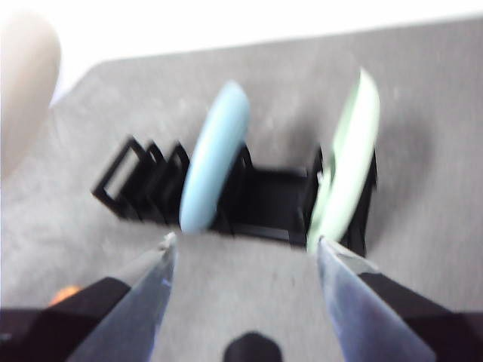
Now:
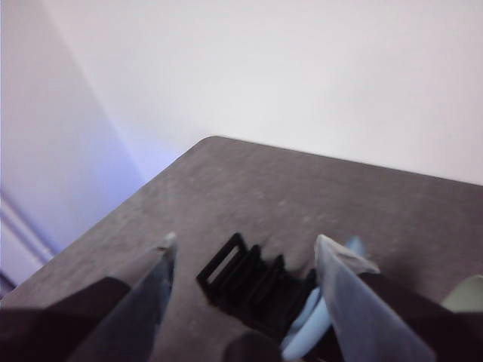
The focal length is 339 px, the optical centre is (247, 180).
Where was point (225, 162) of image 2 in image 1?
[116, 83]
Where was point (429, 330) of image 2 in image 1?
on the gripper
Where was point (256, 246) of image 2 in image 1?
[153, 145]
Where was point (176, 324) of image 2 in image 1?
[88, 248]
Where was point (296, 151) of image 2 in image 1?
[189, 50]
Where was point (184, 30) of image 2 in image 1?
out of view
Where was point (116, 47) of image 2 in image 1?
out of view
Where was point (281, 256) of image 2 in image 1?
[177, 144]
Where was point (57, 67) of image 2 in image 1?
out of view
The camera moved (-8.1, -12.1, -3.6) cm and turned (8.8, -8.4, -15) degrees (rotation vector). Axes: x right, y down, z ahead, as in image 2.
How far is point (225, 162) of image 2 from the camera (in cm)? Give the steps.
In image 1: (116, 83)
Lens distortion: small
Corrected for the turn = (116, 83) rotated by (-8.8, 8.4, 15) degrees = (194, 118)
Shift in y = 118 - 162 = -44 px
Pixels from centre = 118 - 180 = -62 px
Depth = (focal length · move down - pixels from centre · move ahead) / shift = (339 · (-12.1) - (-62) · (-3.6)) / (-44) = (-4101.9 - 223.2) / (-44) = -4325.1 / (-44) = 98.3 cm
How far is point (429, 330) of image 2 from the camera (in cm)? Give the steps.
In image 1: it moves with the camera, so can't triangulate
Estimated depth ≈ 6.8 cm
